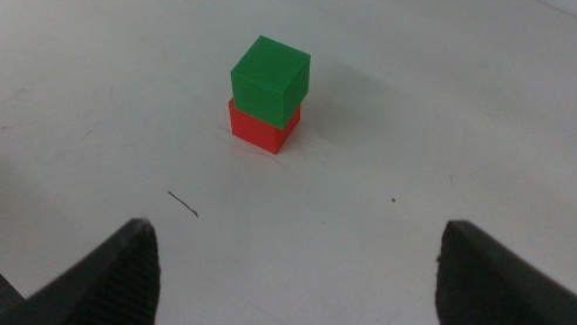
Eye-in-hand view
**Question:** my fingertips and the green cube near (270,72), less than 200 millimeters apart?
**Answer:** no

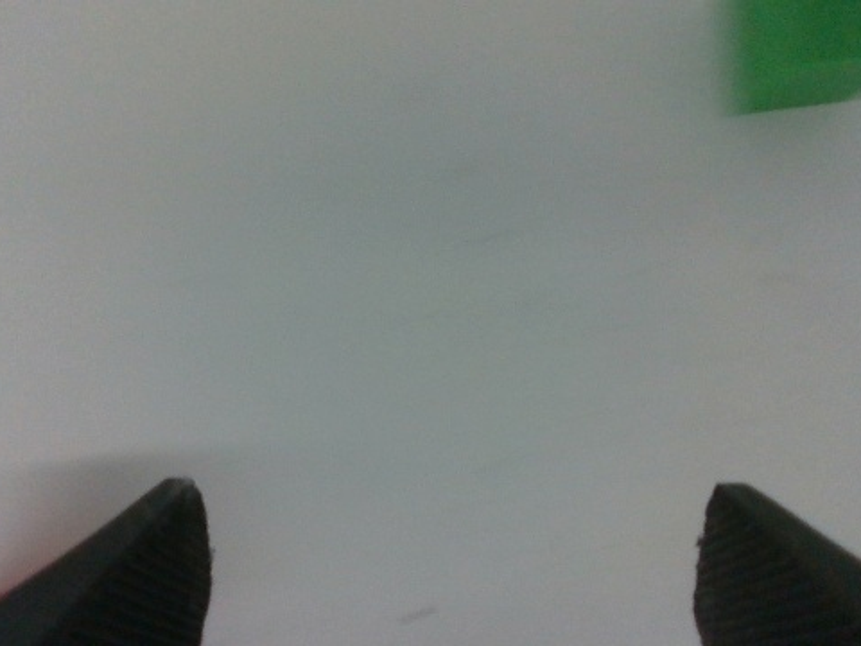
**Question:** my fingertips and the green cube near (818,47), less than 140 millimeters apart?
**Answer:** no

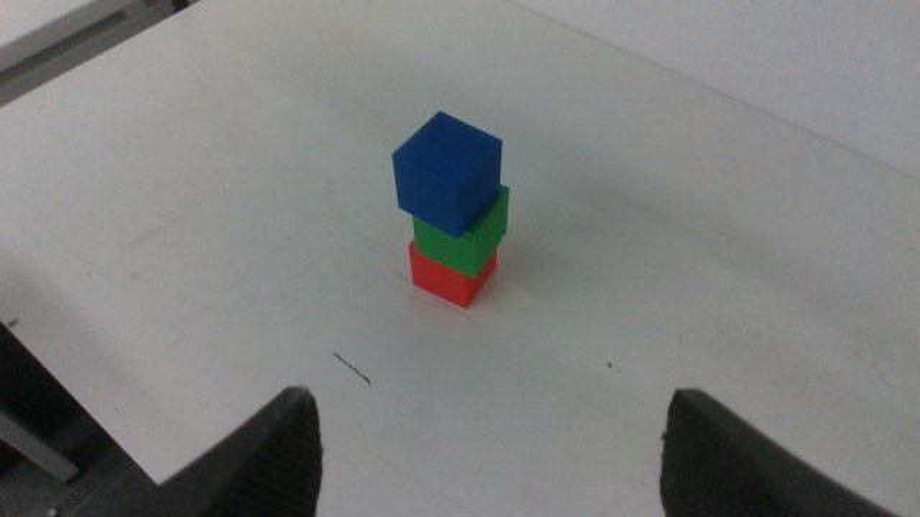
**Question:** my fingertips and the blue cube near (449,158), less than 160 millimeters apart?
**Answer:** no

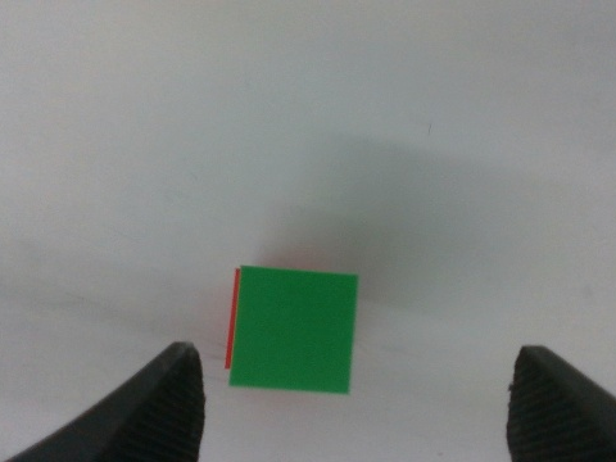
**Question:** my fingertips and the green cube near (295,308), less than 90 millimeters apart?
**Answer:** no

